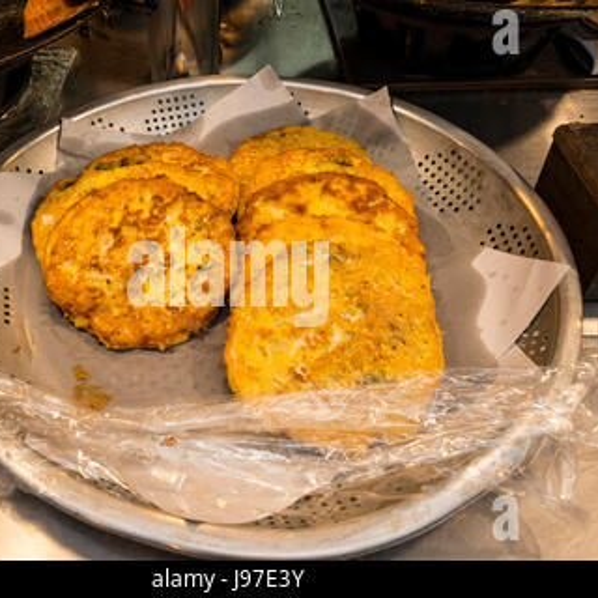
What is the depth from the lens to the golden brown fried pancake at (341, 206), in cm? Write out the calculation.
Edges: (236, 227), (423, 246)
Actual size across the line of sight ≈ 10.0 cm
Size in pixels = √((423 − 236)² + (246 − 227)²) = 188 px
Focal length ≈ 760 px
Distance = focal length × actual size / size in pixels = 760 × 10.0 / 188 = 40.4 cm
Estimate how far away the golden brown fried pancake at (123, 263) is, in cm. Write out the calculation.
Edges: (35, 254), (229, 254)
Actual size across the line of sight ≈ 10.2 cm
Size in pixels = 229 − 35 = 194 px
Distance = focal length × actual size / size in pixels = 760 × 10.2 / 194 = 40.0 cm
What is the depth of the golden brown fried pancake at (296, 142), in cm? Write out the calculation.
Edges: (232, 169), (355, 141)
Actual size across the line of sight ≈ 7.6 cm
Size in pixels = √((355 − 232)² + (169 − 141)²) = 126 px
Distance = focal length × actual size / size in pixels = 760 × 7.6 / 126 = 45.8 cm
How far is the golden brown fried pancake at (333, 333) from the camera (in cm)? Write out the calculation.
Edges: (336, 217), (337, 448)
Actual size across the line of sight ≈ 11.1 cm
Size in pixels = √((337 − 336)² + (448 − 217)²) = 231 px
Distance = focal length × actual size / size in pixels = 760 × 11.1 / 231 = 36.5 cm
